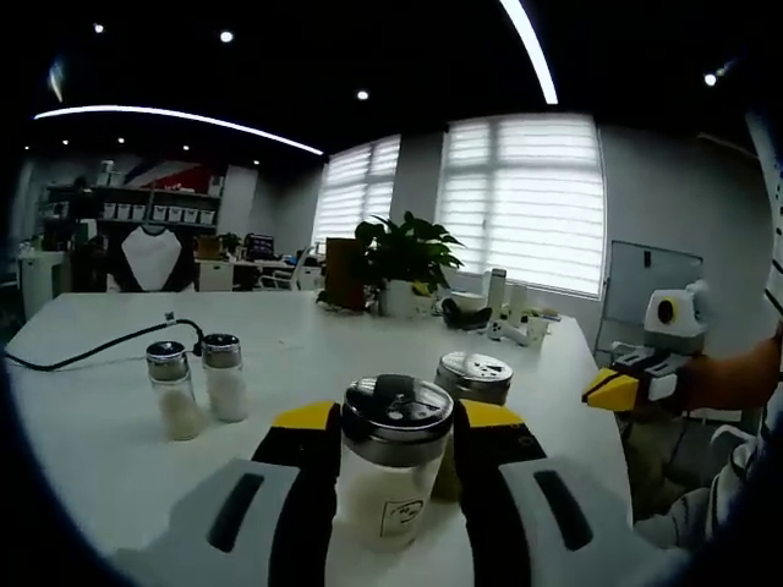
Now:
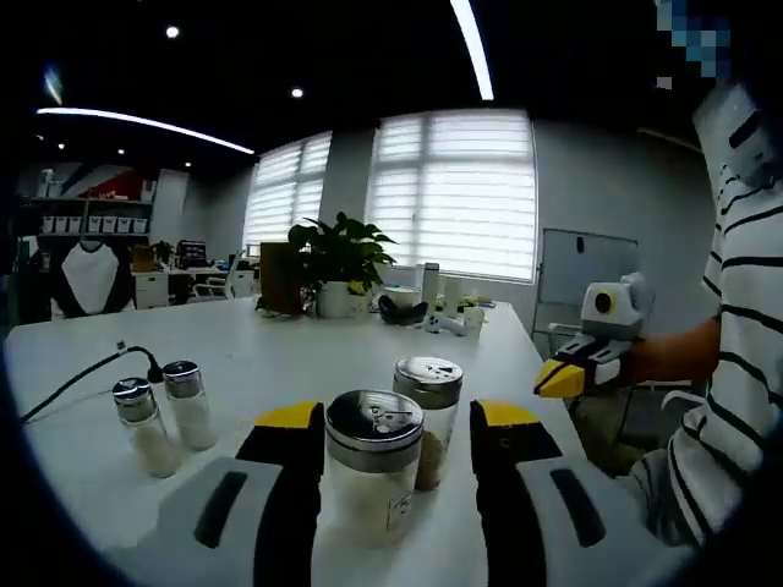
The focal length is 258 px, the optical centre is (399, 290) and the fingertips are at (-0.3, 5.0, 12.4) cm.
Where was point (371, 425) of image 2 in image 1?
[387, 409]
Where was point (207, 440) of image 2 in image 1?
[236, 415]
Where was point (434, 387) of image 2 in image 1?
[479, 384]
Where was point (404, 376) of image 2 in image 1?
[447, 370]
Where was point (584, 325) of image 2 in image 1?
[645, 338]
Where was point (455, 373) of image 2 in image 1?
[504, 373]
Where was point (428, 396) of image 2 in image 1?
[471, 395]
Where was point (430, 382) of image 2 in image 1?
[474, 378]
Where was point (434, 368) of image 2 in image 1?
[482, 365]
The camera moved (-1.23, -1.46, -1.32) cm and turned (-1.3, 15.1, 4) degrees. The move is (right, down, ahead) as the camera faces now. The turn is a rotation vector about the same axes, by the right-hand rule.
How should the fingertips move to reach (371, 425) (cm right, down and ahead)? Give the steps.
Same point in image 1: (387, 409)
Lens distortion: too large to triangulate
Estimated depth ≈ 11.2 cm
Right of the camera ≈ -1.4 cm
Down from the camera ≈ 6.5 cm
Offset = (right, down, depth) − fingertips = (-1.4, 6.5, 11.2) − (-0.3, 5.0, 12.4) = (-1.1, 1.5, -1.2) cm
Between the fingers? maybe
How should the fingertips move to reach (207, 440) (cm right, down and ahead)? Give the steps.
Same point in image 1: (236, 415)
Lens distortion: too large to triangulate
Estimated depth ≈ 17.5 cm
Right of the camera ≈ -19.8 cm
Down from the camera ≈ 15.5 cm
Offset = (right, down, depth) − fingertips = (-19.8, 15.5, 17.5) − (-0.3, 5.0, 12.4) = (-19.5, 10.5, 5.1) cm
Between the fingers? no
